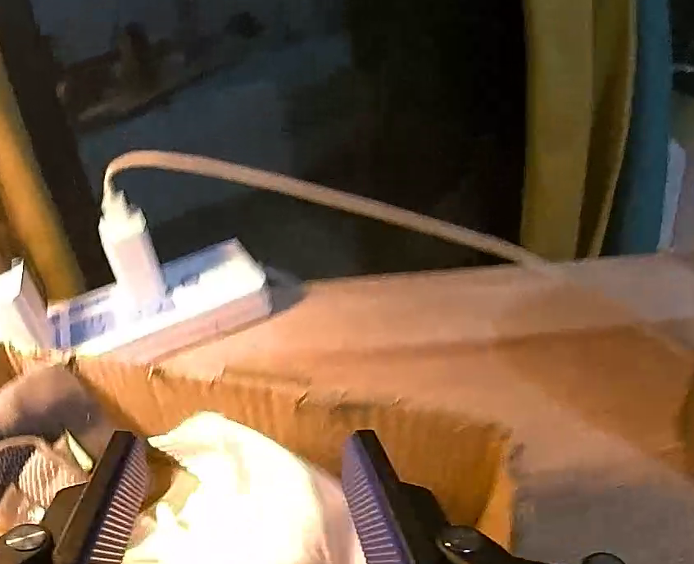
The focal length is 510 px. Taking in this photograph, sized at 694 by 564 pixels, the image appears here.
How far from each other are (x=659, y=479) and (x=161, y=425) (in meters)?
0.25

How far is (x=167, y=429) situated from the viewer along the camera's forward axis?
219 mm

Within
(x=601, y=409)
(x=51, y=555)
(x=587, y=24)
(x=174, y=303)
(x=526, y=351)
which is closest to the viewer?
(x=51, y=555)

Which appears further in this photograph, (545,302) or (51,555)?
(545,302)

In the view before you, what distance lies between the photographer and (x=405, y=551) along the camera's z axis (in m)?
0.07

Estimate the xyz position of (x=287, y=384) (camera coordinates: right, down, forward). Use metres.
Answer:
(-0.022, 0.038, 0.186)

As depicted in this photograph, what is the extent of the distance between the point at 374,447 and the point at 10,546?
0.257 ft

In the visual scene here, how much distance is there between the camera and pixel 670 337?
0.28 metres

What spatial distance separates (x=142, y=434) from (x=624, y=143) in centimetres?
78.8

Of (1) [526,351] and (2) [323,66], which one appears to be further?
(2) [323,66]

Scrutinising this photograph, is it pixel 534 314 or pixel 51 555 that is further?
pixel 534 314

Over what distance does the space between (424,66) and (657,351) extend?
0.62 m

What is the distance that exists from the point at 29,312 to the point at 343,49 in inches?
24.27

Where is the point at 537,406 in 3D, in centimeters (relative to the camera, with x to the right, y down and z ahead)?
(10.4, 6.4, 25.3)

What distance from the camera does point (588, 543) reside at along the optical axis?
0.18 meters

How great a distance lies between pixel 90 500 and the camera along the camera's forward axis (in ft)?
0.26

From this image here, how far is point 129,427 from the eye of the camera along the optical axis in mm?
226

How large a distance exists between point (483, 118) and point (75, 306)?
0.71 meters

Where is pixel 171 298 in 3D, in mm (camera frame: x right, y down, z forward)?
(-116, 11, 323)

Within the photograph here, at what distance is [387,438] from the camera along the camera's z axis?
0.592ft

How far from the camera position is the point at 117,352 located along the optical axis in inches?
11.41

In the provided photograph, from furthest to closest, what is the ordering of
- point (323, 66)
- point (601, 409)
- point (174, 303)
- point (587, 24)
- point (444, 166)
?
point (444, 166) > point (323, 66) > point (587, 24) > point (174, 303) > point (601, 409)

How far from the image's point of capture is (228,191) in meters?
0.74
